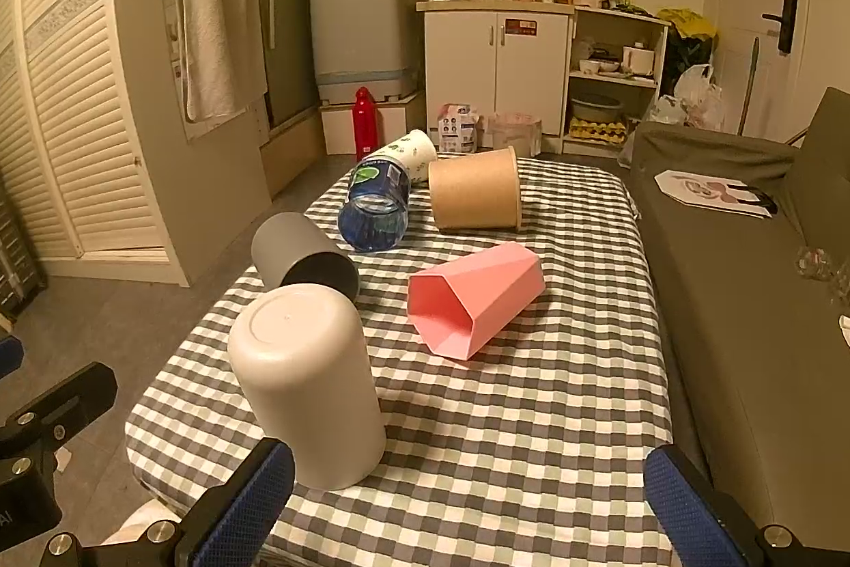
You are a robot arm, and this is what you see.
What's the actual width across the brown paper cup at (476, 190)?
roughly 3.4 inches
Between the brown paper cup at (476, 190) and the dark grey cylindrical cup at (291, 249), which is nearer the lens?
the dark grey cylindrical cup
